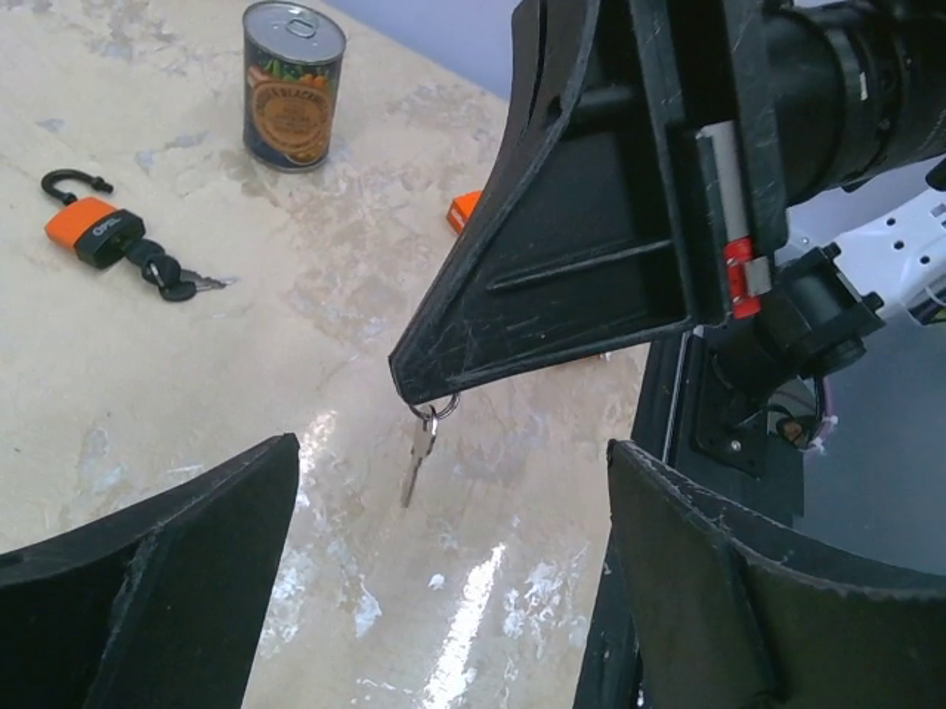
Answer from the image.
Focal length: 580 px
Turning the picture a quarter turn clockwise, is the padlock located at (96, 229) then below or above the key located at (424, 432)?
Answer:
above
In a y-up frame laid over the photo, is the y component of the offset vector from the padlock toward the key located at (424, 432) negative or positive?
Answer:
negative
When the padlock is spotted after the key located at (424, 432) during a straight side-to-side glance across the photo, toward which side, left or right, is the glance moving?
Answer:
left
